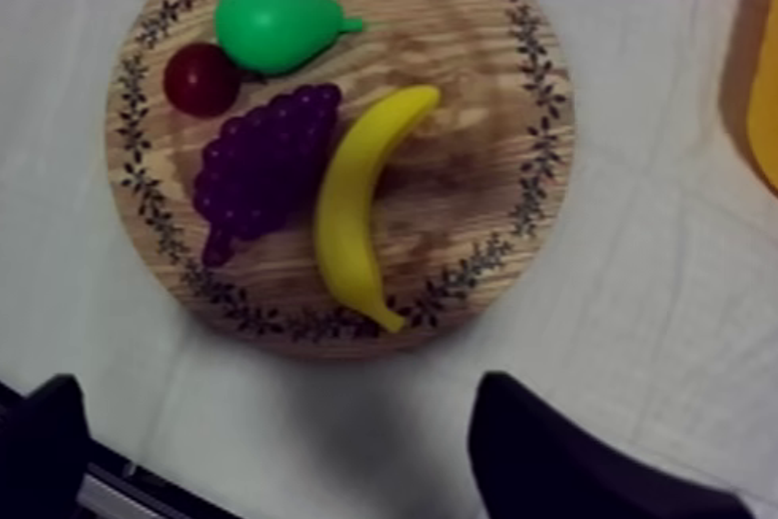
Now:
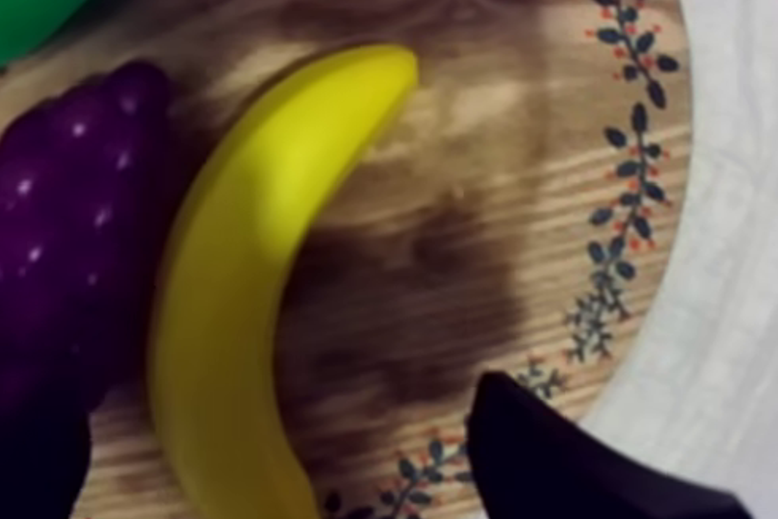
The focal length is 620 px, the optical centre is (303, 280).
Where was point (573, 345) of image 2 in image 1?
[515, 228]
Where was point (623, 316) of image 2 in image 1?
[541, 216]
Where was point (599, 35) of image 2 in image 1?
[525, 86]
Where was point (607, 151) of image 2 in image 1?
[528, 137]
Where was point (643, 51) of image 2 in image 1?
[547, 93]
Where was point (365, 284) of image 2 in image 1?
[415, 190]
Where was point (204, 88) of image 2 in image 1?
[352, 101]
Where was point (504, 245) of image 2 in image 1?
[480, 178]
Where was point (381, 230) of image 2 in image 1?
[423, 168]
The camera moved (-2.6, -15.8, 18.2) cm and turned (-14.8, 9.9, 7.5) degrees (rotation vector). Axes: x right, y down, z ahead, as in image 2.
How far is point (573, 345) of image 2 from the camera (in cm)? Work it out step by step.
Match in image 1: (515, 228)
Lens distortion: too large to triangulate
Estimated depth ≈ 17.4 cm
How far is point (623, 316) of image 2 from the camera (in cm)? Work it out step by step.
Match in image 1: (541, 216)
Lens distortion: too large to triangulate
Estimated depth ≈ 17.1 cm
